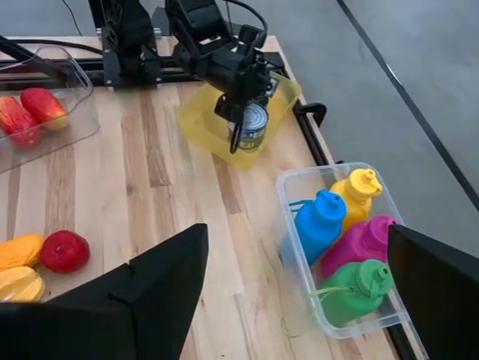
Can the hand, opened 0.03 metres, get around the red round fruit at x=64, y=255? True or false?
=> False.
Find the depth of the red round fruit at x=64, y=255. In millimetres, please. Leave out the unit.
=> 483
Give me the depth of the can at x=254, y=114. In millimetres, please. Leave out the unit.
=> 701
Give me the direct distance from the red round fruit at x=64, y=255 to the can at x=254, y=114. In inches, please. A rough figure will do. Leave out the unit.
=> 17
